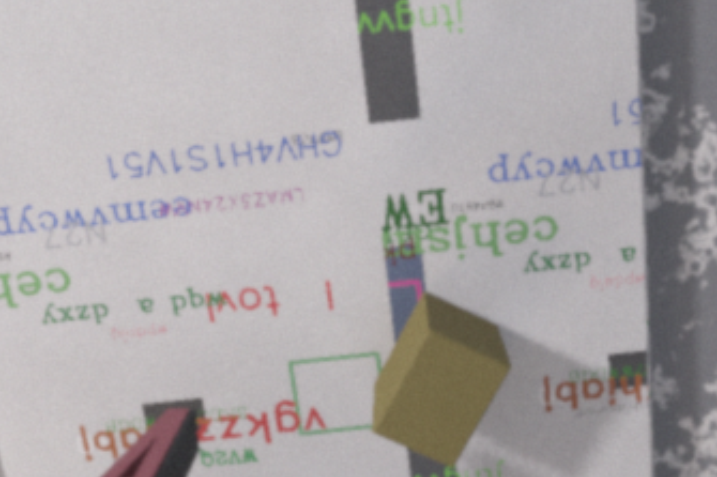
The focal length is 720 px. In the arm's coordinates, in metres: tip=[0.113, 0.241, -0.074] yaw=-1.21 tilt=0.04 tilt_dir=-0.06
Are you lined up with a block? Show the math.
Block: at (439, 379)
Where the gripper would land: (455, 377)
Gap right in the picture ≈ -0.004 m
Gap up in the picture ≈ -0.001 m
Picture right, in the arm's axes = (cos(yaw), sin(yaw)) = (cos(-1.21), sin(-1.21)) = (0.353, -0.936)
Picture up, in the arm's axes = (-sin(yaw), cos(yaw)) = (0.936, 0.353)
Move = gap right × picture right + gap up × picture up = -0.004 × (0.353, -0.936) + (-0.001) × (0.936, 0.353) = (-0.002, 0.003) m
Target = tip + move = (0.113, 0.241) + (-0.002, 0.003) = (0.111, 0.244) m
Distance to move = √((-0.002)² + 0.003²) = 0.004 m
Lined up (within 0.02 m)? 0.004 < 0.02, so yes
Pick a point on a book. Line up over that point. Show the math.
Book: at (281, 240)
Where the gripper would land: (455, 377)
Gap right in the picture ≈ -0.037 m
Gap up in the picture ≈ 0.023 m
Picture right, in the arm's axes = (cos(yaw), sin(yaw)) = (cos(-1.21), sin(-1.21)) = (0.353, -0.936)
Picture up, in the arm's axes = (-sin(yaw), cos(yaw)) = (0.936, 0.353)
Move = gap right × picture right + gap up × picture up = -0.037 × (0.353, -0.936) + 0.023 × (0.936, 0.353) = (0.008, 0.043) m
Target = tip + move = (0.113, 0.241) + (0.008, 0.043) = (0.121, 0.284) m
Distance to move = √(0.008² + 0.043²) = 0.044 m
Lined up before moving (within 0.02 m)? 0.044 ≥ 0.02, so no
